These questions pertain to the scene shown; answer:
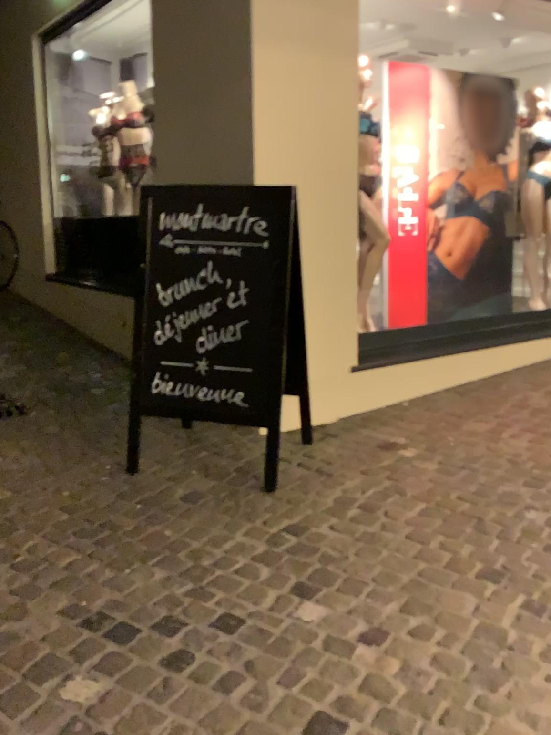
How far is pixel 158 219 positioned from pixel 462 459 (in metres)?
1.72

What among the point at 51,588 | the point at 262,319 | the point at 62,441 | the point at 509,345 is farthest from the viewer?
the point at 509,345

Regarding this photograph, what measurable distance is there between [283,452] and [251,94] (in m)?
1.67

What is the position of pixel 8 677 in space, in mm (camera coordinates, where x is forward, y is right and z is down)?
(1995, -690, 801)

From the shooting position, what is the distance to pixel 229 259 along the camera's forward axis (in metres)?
3.07

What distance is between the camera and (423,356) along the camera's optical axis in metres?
4.45

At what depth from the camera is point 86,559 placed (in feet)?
8.42

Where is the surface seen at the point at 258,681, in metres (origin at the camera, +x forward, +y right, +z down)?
(1.95, -0.04, 0.80)

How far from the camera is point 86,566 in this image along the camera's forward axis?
2517 millimetres

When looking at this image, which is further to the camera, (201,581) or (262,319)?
(262,319)

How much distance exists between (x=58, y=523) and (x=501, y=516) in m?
1.65

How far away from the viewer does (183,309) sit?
318 cm

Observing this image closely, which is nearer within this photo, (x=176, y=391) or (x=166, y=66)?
(x=176, y=391)

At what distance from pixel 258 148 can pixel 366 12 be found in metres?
1.99

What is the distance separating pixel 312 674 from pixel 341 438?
1836mm

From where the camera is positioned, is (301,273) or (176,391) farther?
(301,273)

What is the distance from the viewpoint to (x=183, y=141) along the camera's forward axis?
3.88 meters

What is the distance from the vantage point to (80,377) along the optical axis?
467cm

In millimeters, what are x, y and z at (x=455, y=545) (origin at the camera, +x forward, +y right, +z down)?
(2613, 623, 614)

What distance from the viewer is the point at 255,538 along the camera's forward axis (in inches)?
106

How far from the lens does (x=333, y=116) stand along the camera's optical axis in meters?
3.71

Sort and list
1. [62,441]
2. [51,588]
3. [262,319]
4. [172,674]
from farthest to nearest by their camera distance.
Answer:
1. [62,441]
2. [262,319]
3. [51,588]
4. [172,674]

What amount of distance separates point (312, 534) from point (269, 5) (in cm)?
238
